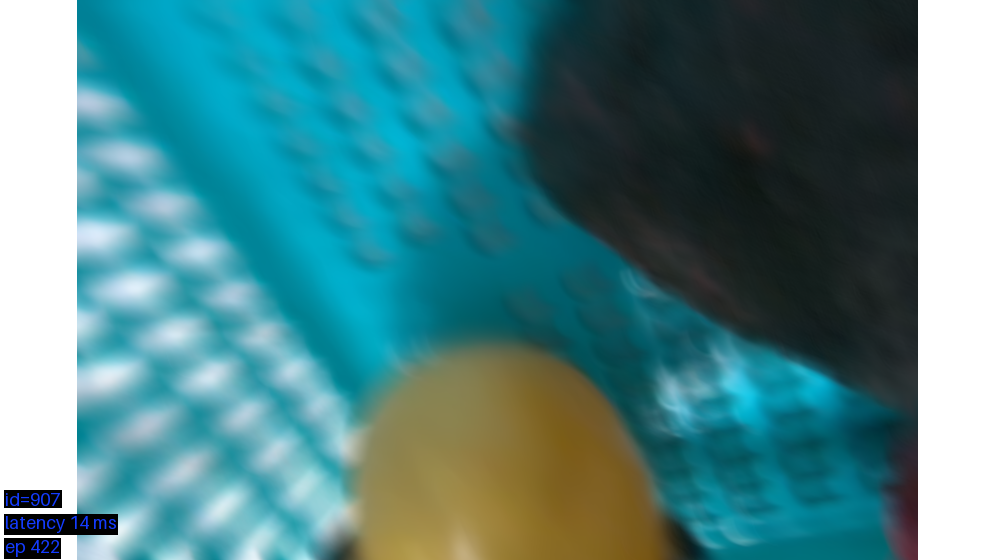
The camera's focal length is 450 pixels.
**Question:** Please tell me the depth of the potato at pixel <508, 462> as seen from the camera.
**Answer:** 7.7 centimeters.

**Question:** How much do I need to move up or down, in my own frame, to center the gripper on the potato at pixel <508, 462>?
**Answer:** Up 2.9 centimeters.

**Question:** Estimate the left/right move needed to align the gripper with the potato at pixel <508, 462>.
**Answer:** Right 0.1 centimeters.

